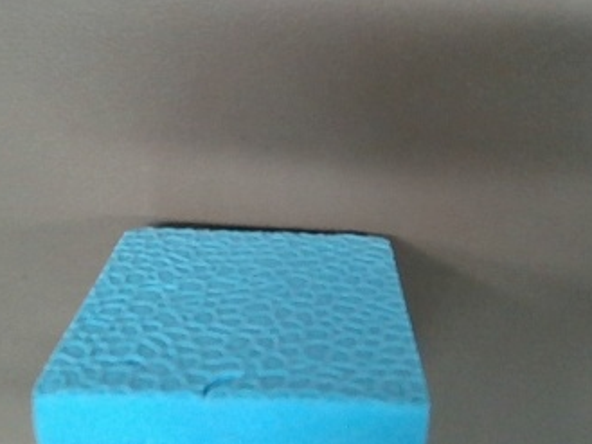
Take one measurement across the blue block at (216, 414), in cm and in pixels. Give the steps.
Physical size ≈ 5.6 cm
Edge pixels: (35, 414), (427, 414)
Apparent size = 427 − 35 = 392 px
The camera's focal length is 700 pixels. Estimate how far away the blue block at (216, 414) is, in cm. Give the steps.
Depth = focal length × physical size ÷ apparent size = 700 × 5.6 ÷ 392 = 10.0 cm
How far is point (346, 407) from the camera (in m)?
0.099
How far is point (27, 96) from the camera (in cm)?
16.3
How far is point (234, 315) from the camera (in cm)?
12.0
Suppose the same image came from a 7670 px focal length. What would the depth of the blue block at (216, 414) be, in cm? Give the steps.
Depth = focal length × physical size ÷ apparent size = 7670 × 5.6 ÷ 392 = 109.6 cm
